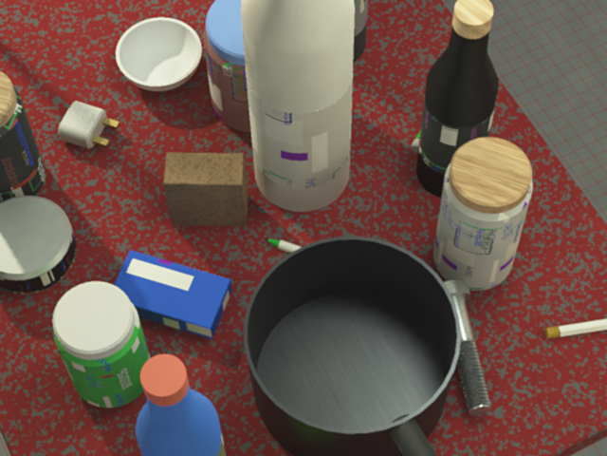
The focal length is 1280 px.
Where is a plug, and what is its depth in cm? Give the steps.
Pixel: (85, 125)
Opposite edges: (82, 145), (95, 107)
Apparent size = √((95 − 82)² + (145 − 107)²) = 40 px
Real size ≈ 3.8 cm
Depth = focal length × real size / apparent size = 1280 × 3.8 / 40 = 121.6 cm
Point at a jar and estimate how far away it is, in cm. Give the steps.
Pixel: (482, 212)
Opposite edges: (441, 202), (523, 224)
Apparent size = √((523 − 441)² + (224 − 202)²) = 85 px
Real size ≈ 6.8 cm
Depth = focal length × real size / apparent size = 1280 × 6.8 / 85 = 102.4 cm
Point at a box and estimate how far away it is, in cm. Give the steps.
Pixel: (174, 294)
Opposite edges: (117, 278), (223, 309)
Apparent size = √((223 − 117)² + (309 − 278)²) = 110 px
Real size ≈ 9.8 cm
Depth = focal length × real size / apparent size = 1280 × 9.8 / 110 = 114.0 cm
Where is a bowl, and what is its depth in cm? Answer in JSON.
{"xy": [158, 53], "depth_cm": 125.2}
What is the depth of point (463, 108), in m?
1.05
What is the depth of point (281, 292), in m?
1.07
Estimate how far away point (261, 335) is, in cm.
107.6
